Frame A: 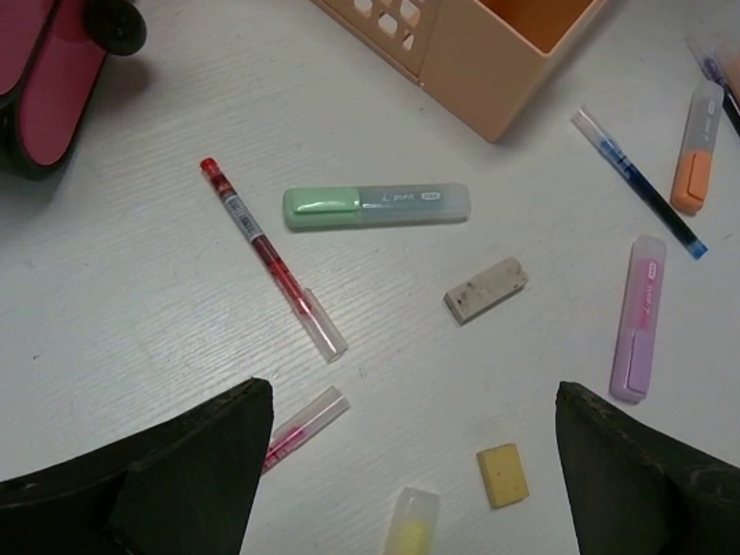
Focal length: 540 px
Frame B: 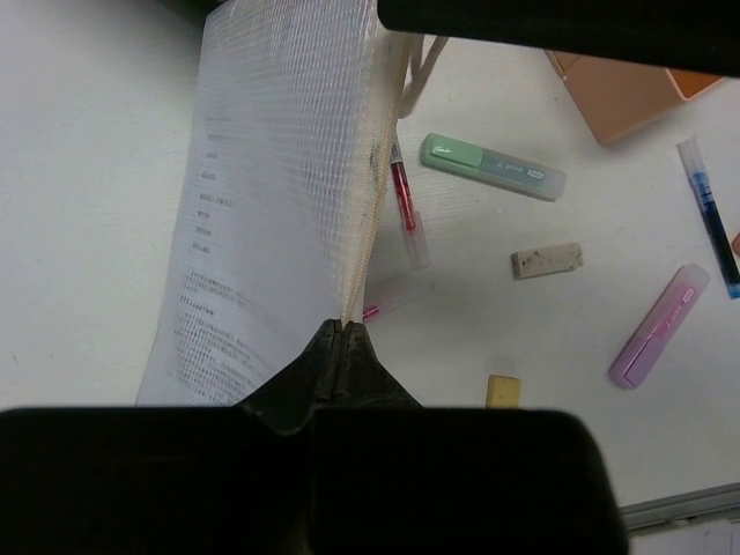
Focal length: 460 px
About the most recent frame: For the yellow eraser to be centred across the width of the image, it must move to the left.
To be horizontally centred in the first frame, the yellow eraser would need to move left.
